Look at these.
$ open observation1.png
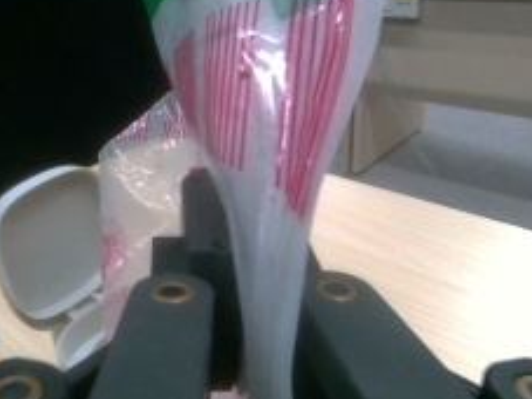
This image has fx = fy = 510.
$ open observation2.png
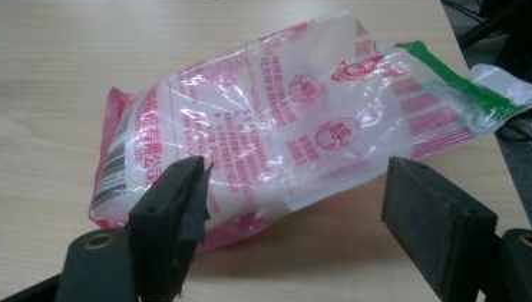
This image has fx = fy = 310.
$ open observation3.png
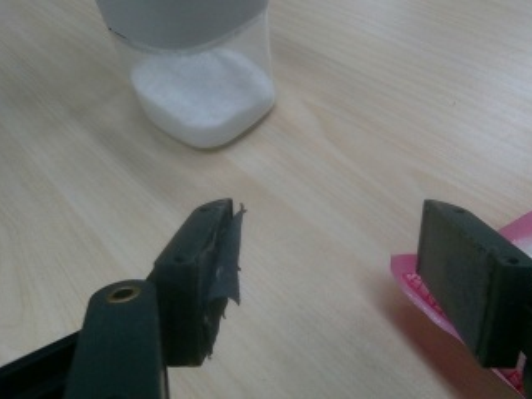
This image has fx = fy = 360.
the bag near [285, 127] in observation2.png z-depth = 0.15 m
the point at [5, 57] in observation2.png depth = 0.34 m
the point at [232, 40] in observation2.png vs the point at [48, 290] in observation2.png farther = The point at [232, 40] in observation2.png
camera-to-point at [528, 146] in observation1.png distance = 2.32 m
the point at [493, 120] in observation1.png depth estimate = 2.56 m
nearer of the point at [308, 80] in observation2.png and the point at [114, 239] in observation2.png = The point at [114, 239] in observation2.png
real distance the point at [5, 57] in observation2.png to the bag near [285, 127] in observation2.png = 0.37 m
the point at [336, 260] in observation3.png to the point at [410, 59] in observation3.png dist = 0.18 m
